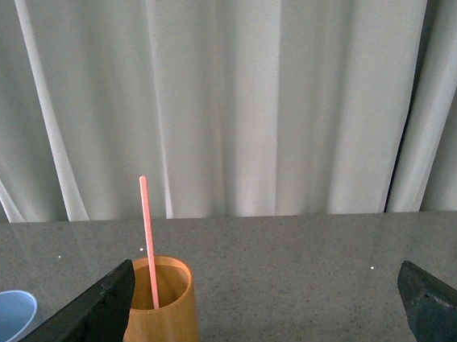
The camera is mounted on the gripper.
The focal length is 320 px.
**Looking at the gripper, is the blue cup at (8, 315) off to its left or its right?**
left

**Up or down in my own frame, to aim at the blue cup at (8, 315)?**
down

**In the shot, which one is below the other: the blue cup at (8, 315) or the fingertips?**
the blue cup at (8, 315)

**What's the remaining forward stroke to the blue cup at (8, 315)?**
approximately 161 mm

